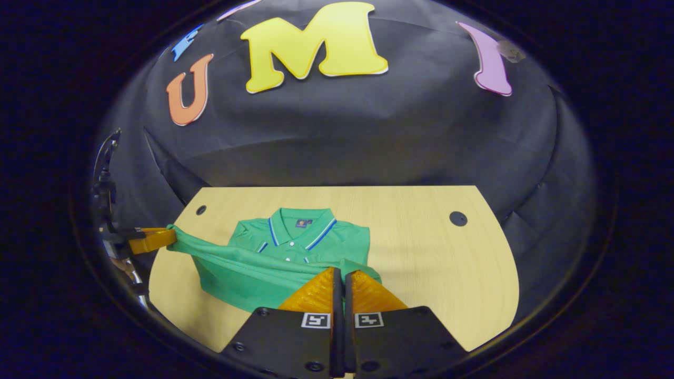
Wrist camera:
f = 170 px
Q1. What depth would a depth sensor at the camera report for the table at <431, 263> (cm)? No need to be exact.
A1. 28 cm.

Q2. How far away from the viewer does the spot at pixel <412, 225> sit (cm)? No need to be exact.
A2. 37 cm.

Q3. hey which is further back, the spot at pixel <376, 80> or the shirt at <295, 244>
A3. The shirt at <295, 244>.

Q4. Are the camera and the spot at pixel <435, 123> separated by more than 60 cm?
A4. No.

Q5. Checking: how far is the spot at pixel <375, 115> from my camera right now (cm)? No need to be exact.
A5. 33 cm.

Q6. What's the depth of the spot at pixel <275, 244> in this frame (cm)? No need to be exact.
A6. 36 cm.

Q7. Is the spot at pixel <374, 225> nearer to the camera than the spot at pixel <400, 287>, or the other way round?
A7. The spot at pixel <400, 287>.

